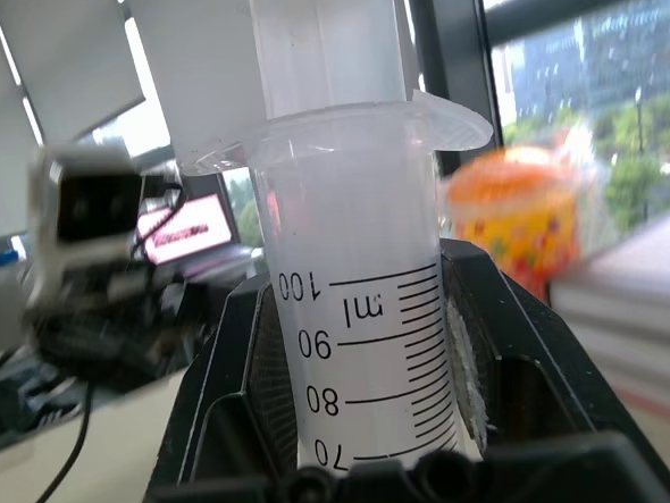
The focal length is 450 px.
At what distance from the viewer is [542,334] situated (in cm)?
6.3

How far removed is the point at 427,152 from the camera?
0.080m

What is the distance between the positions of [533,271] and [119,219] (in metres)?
0.436

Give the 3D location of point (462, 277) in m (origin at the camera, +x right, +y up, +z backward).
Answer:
(0.022, -0.004, -0.077)

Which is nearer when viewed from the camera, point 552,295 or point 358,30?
point 358,30

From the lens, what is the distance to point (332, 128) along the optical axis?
7.4 cm

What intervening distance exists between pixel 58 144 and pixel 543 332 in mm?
204

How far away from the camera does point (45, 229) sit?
19.5 cm

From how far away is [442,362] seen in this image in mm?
83

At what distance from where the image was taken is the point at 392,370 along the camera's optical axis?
79 mm

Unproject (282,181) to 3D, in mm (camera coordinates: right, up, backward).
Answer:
(-9, 12, -77)

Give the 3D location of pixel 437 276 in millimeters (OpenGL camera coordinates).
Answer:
(19, -4, -82)

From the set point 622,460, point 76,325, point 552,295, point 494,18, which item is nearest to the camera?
point 622,460

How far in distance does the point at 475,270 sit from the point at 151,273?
0.171 metres

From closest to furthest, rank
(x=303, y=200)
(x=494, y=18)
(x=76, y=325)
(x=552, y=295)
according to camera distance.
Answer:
(x=303, y=200), (x=76, y=325), (x=552, y=295), (x=494, y=18)

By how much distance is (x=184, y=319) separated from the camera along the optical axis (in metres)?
0.214

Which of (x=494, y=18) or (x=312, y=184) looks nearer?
(x=312, y=184)

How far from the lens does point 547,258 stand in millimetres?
495

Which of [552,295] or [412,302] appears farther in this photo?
[552,295]

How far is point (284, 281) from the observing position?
7.9 cm

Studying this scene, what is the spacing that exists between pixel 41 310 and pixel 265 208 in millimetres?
154
